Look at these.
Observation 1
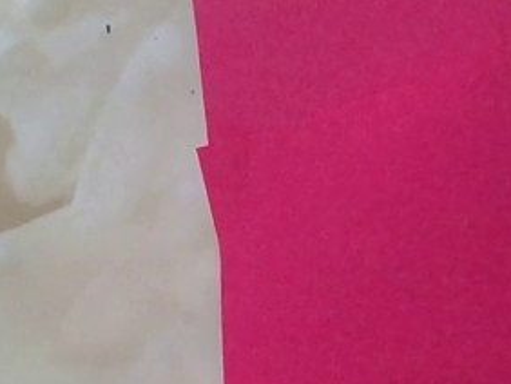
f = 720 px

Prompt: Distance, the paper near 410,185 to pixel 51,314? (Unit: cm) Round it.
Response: about 7cm

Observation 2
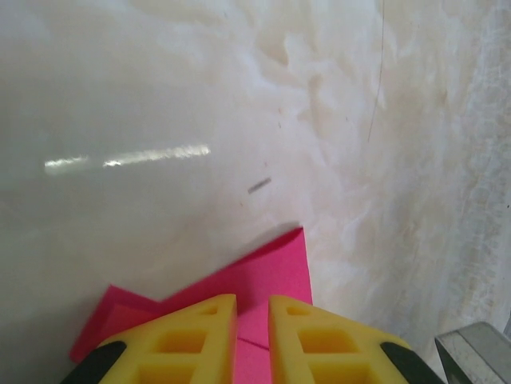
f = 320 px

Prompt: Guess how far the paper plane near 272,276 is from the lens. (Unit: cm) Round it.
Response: about 11cm

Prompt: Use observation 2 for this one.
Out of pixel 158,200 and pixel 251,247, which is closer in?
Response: pixel 158,200

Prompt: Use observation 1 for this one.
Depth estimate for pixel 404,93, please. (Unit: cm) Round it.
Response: about 10cm

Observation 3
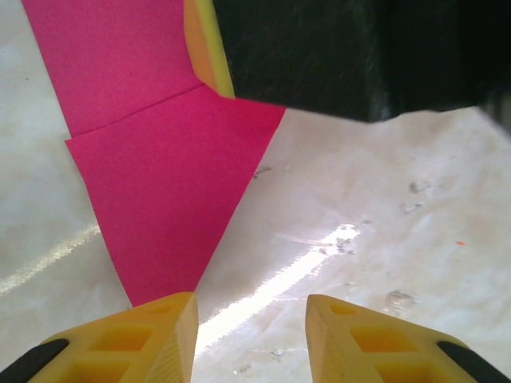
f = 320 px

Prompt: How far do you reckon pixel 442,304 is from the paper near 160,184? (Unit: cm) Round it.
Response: about 15cm

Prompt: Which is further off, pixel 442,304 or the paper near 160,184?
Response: pixel 442,304

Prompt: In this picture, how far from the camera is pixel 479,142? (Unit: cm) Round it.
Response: about 16cm

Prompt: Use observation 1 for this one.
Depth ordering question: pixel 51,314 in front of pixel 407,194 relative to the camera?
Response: no

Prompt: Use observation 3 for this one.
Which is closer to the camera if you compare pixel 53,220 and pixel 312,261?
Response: pixel 53,220

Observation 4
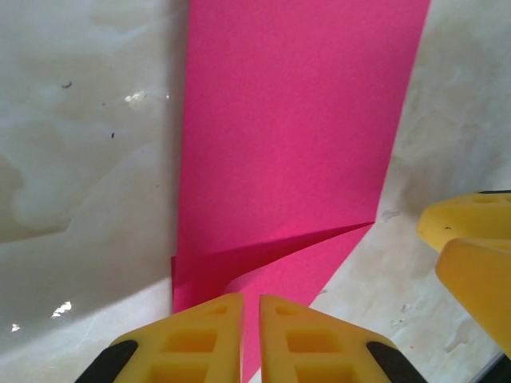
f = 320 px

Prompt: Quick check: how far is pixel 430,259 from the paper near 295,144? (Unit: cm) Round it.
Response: about 13cm

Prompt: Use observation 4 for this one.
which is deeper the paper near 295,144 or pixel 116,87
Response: the paper near 295,144

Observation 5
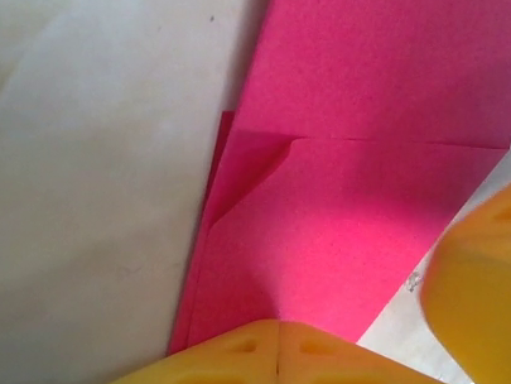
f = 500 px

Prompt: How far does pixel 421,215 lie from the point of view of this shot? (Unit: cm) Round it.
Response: about 12cm

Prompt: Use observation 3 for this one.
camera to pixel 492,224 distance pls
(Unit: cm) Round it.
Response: about 16cm

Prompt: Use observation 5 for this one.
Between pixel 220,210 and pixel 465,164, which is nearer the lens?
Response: pixel 220,210

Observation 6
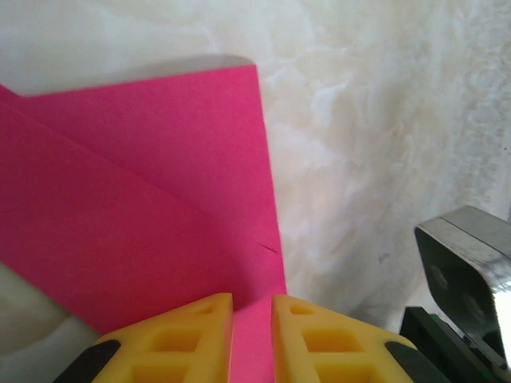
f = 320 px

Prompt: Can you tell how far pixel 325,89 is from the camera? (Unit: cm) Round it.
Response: about 11cm

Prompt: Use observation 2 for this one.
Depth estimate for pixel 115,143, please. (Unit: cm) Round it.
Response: about 7cm

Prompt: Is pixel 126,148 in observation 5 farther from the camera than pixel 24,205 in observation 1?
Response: no

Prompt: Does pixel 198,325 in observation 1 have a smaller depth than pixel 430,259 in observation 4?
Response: yes

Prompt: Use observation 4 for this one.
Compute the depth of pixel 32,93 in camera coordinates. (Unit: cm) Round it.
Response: about 7cm

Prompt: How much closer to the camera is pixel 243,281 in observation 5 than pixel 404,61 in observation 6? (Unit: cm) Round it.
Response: 6cm

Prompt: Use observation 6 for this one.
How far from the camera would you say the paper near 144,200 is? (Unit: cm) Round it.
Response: about 7cm

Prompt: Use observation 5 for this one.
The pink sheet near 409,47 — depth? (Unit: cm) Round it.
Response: about 9cm

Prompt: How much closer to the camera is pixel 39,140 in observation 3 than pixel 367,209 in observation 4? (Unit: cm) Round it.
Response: 3cm

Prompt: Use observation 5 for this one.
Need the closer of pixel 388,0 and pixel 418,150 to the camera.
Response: pixel 388,0

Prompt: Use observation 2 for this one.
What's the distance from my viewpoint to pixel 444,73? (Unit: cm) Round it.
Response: about 19cm

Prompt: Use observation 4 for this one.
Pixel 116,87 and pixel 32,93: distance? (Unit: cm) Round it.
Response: about 2cm

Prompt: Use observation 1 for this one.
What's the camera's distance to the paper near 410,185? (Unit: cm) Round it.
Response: about 9cm

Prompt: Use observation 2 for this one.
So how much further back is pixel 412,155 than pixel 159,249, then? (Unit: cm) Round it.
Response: about 10cm

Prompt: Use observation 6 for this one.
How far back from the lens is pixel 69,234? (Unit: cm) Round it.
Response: about 6cm

